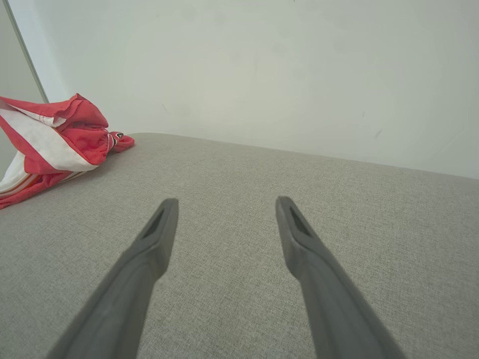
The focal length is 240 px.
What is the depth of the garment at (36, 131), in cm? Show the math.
True size ≈ 12.6 cm
Edge pixels: (23, 101), (59, 182)
Size in the image = √((59 − 23)² + (182 − 101)²) = 89 px
Depth = focal length × true size / size in the image = 240 × 12.6 / 89 = 34.0 cm
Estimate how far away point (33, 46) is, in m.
0.874
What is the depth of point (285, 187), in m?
0.306
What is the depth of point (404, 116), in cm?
45.8
